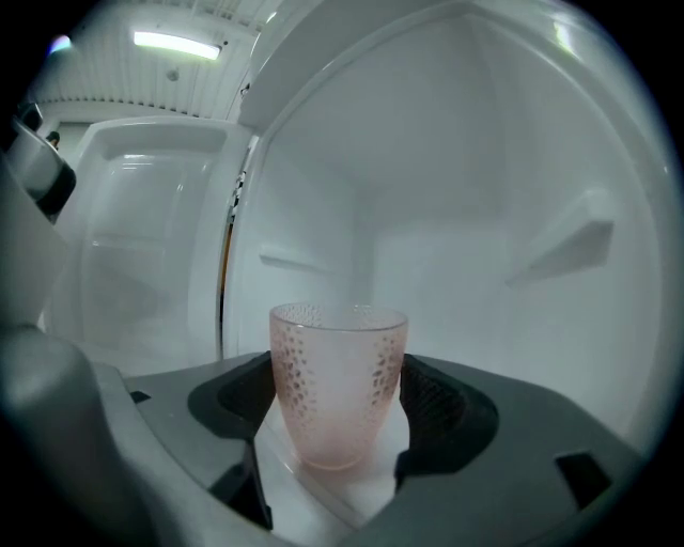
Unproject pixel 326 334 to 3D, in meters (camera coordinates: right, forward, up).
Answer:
(-0.006, 0.056, -0.022)

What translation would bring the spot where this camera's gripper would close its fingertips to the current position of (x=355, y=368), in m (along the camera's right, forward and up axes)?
(0.012, -0.049, 0.016)

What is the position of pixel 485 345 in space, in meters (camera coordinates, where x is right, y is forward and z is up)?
(0.148, 0.126, -0.075)

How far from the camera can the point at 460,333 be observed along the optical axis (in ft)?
0.474

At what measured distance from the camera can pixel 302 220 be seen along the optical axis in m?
0.183

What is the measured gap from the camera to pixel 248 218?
0.141 metres

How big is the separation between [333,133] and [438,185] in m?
0.136

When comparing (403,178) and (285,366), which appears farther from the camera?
(403,178)

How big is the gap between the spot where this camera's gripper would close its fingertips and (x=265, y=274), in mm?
100

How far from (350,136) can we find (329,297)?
20.0cm

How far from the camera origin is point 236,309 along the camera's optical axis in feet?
0.454

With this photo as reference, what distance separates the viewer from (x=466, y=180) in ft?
0.463

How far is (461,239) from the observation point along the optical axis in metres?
0.149

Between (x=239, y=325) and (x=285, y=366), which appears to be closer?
(x=285, y=366)

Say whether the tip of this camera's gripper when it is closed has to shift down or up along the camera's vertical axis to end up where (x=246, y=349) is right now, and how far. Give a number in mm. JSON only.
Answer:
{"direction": "down", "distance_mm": 27}

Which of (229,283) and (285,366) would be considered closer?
(285,366)

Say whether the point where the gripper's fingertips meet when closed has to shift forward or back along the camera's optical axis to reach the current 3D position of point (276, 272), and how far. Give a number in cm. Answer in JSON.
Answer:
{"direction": "forward", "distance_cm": 5.7}

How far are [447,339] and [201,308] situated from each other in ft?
0.847

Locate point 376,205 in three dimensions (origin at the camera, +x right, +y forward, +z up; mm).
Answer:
(49, 218, 96)

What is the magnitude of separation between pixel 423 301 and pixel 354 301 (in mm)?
95

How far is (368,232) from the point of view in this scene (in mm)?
224

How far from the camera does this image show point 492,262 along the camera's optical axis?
12.7 centimetres

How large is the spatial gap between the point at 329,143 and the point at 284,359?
0.218m

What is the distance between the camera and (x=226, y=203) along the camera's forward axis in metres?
0.140

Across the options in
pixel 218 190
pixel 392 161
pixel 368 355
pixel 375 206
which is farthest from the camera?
pixel 375 206

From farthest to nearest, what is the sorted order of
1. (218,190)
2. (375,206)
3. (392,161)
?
(375,206)
(392,161)
(218,190)

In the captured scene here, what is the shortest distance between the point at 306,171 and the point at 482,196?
0.677 feet
